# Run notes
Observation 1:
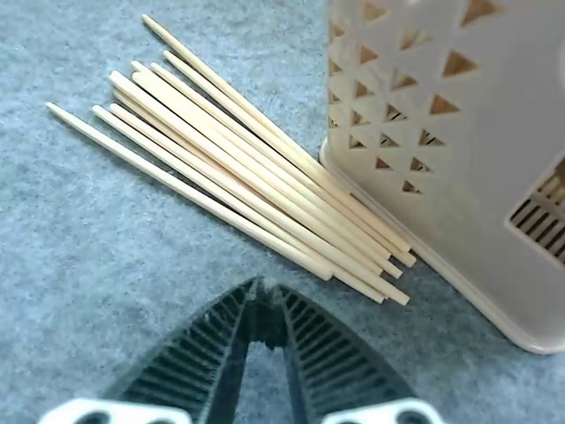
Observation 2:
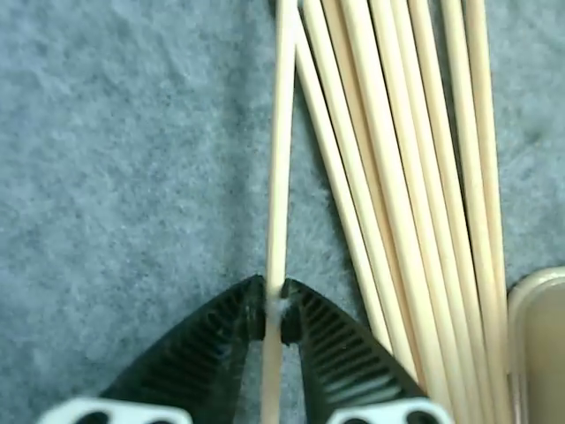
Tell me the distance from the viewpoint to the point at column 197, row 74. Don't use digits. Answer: Thirteen centimetres.
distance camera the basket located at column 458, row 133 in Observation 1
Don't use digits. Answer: Twelve centimetres.
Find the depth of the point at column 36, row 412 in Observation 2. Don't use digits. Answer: Thirteen centimetres.
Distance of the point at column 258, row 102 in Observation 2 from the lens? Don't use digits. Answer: Thirteen centimetres.
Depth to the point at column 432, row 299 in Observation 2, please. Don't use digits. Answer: Fourteen centimetres.
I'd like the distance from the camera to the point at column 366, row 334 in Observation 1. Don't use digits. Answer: Seventeen centimetres.
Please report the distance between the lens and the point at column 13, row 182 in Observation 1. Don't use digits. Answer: Twenty-one centimetres.
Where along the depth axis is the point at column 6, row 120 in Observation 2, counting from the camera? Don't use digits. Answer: Twelve centimetres.
